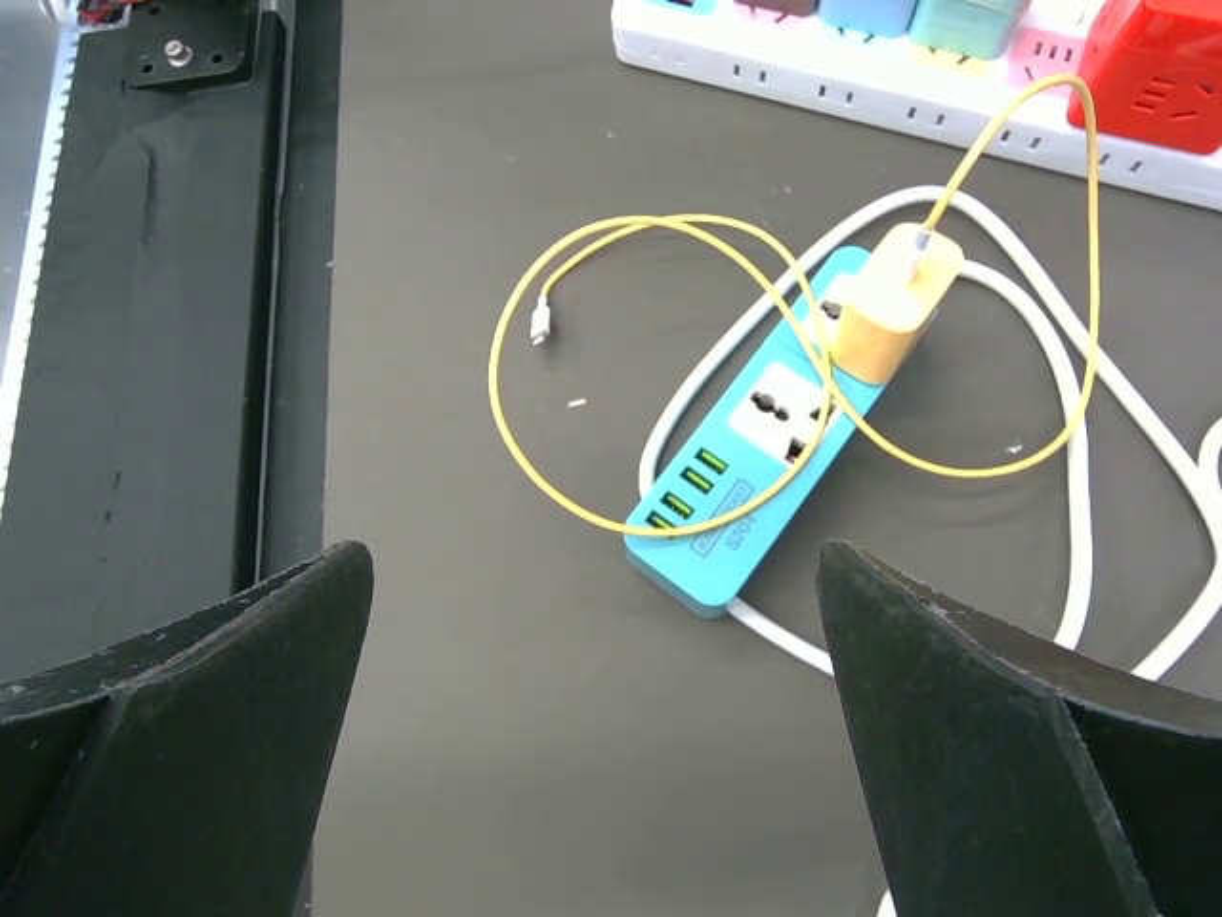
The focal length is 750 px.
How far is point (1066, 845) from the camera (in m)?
0.070
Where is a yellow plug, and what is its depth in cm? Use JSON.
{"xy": [888, 304], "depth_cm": 25.2}
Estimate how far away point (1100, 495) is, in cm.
30.0
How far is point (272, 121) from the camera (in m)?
0.402
